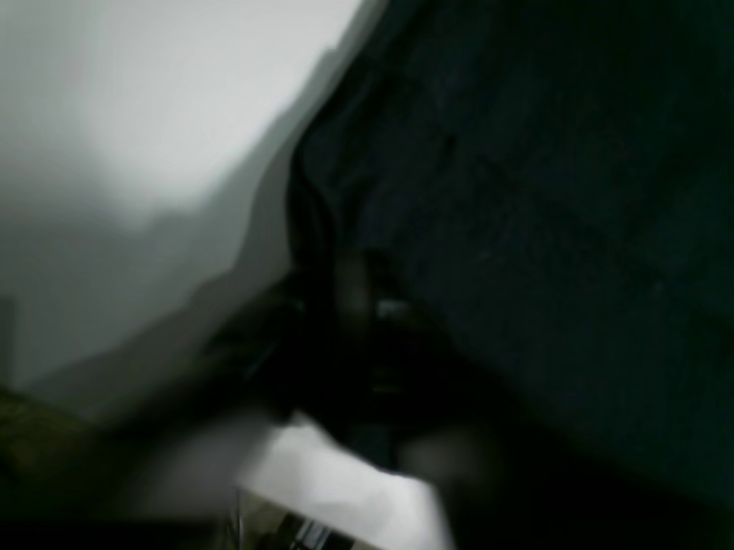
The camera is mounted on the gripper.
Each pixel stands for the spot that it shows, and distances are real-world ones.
### How far would I have to move to get from the point at column 40, row 319 to the point at column 5, row 286 in a straight line? Tell me briefly.
About 12 millimetres, straight-line.

### Is the point at column 290, row 24 at less than 200 millimetres from the camera?
yes

### What's the range from the camera to the point at column 238, row 164? Tell me briefly.
That's 124 millimetres.

### Okay, the point at column 40, row 319 versus the point at column 332, row 92: which one's closer to the camera? Tell me briefly.
The point at column 40, row 319 is closer.

### How far is the point at column 134, row 227 from me, looking through this camera? Tell me briefly.
115 millimetres from the camera.

### What's the distance from my viewpoint to the point at column 5, row 286? Tell me briefly.
I'd estimate 104 millimetres.

### The point at column 201, row 230 — depth? Tell me briefly.
It's 121 millimetres away.

